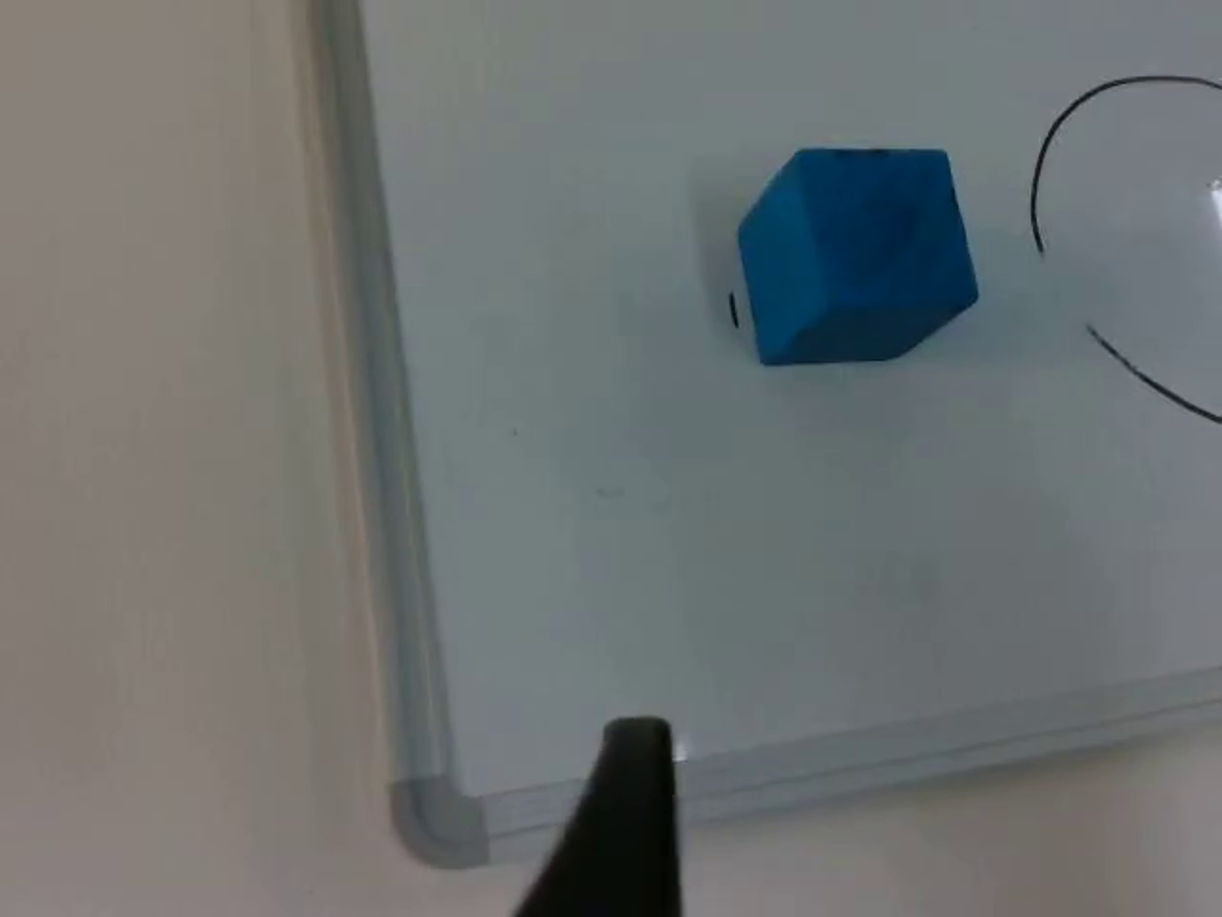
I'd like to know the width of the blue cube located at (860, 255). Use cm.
6.7 cm
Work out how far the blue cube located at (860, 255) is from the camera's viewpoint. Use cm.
33.0 cm
